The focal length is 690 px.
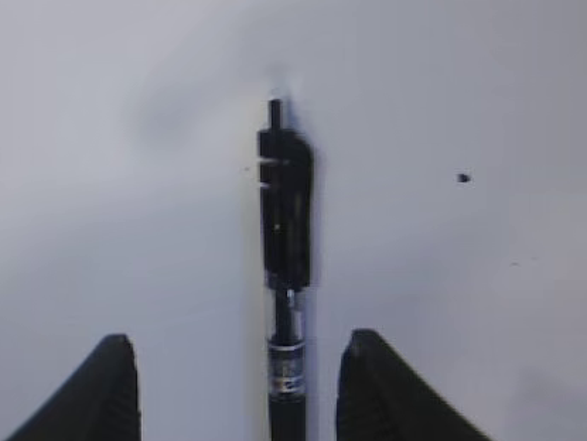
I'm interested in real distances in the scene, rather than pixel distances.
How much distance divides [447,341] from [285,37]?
105 mm

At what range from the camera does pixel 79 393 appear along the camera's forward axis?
92 mm

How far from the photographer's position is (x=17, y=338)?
228 millimetres

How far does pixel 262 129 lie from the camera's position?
0.673 ft

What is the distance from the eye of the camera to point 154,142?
0.210m

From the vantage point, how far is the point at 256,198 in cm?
21.2

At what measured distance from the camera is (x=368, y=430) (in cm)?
9.9

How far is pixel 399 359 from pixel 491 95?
0.118 m

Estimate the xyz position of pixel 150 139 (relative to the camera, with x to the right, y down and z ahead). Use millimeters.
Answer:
(-44, -25, 210)

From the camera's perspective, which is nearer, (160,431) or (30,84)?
(30,84)

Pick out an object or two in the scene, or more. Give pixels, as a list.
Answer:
- clear barrel (283,321)

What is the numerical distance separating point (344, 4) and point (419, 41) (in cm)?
2.4

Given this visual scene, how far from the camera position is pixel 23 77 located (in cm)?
20.8

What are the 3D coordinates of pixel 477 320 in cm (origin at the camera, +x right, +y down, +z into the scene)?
(5.5, 3.0, 21.7)

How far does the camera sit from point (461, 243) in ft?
0.695

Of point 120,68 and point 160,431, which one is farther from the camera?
point 160,431

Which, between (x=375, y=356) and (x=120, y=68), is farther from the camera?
(x=120, y=68)

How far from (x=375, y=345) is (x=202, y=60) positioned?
0.396ft
